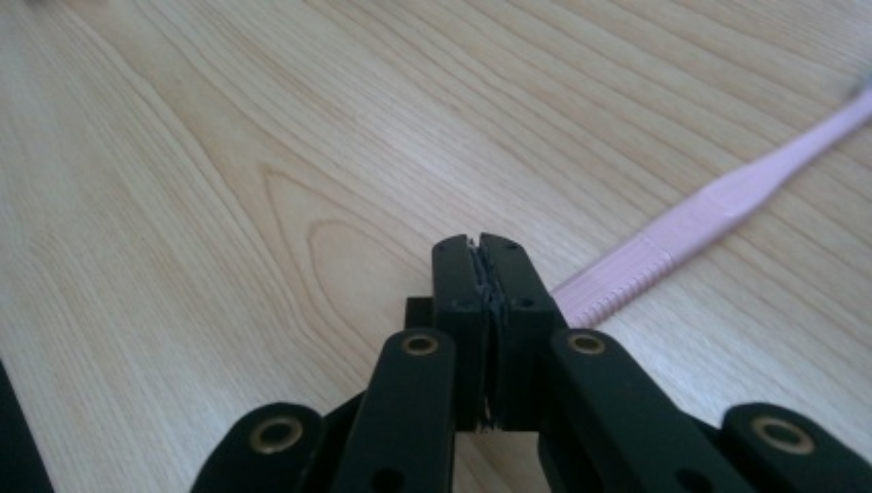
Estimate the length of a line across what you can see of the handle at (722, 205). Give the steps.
Actual size: about 1.2 cm
Endpoints: (708, 184), (735, 223)
Size in pixels = sqrt((735 - 708)^2 + (223 - 184)^2) = 47 px
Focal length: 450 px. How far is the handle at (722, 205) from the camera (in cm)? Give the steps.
Depth = focal length * actual size / size in pixels = 450 * 1.2 / 47 = 11.5 cm
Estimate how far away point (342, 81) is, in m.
0.158
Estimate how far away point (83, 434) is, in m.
0.126
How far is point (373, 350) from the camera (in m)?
0.120
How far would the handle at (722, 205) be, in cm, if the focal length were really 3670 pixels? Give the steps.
Depth = focal length * actual size / size in pixels = 3670 * 1.2 / 47 = 93.7 cm
